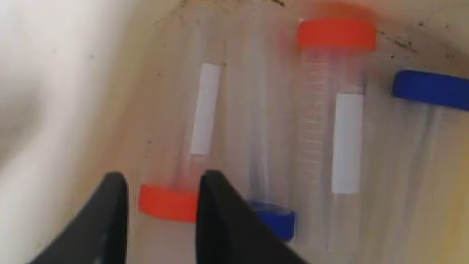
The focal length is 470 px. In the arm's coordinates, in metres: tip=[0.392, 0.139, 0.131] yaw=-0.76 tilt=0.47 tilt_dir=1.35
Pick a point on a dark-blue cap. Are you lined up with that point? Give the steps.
Dark-blue cap: at (418, 86)
Going straight down, the gripper lands at: (220, 153)
Gap right in the image ≈ 0.086 m
Gap up in the image ≈ 0.035 m
Image right, in the arm's axes = (cos(yaw), sin(yaw)) = (cos(-0.76), sin(-0.76)) = (0.725, -0.689)
Image up, in the arm's axes = (-sin(yaw), cos(yaw)) = (0.689, 0.725)
Move = gap right * image right + gap up * image up = 0.086 * (0.725, -0.689) + 0.035 * (0.689, 0.725) = (0.086, -0.034) m
New position = tip + move = (0.392, 0.139) + (0.086, -0.034) = (0.478, 0.105) m
Distance to move = sqrt(0.086^2 + (-0.034)^2) = 0.092 m
Lined up (within 0.02 m)? 0.092 >= 0.02, so no
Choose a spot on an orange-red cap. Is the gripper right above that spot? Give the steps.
Orange-red cap: at (322, 33)
Going straight down, the gripper lands at: (220, 153)
Gap right in the image ≈ 0.048 m
Gap up in the image ≈ 0.060 m
Image right, in the arm's axes = (cos(yaw), sin(yaw)) = (cos(-0.76), sin(-0.76)) = (0.725, -0.689)
Image up, in the arm's axes = (-sin(yaw), cos(yaw)) = (0.689, 0.725)
Move = gap right * image right + gap up * image up = 0.048 * (0.725, -0.689) + 0.060 * (0.689, 0.725) = (0.076, 0.010) m
New position = tip + move = (0.392, 0.139) + (0.076, 0.010) = (0.468, 0.149) m
Distance to move = sqrt(0.076^2 + 0.010^2) = 0.077 m
Lined up (within 0.02 m)? 0.077 >= 0.02, so no
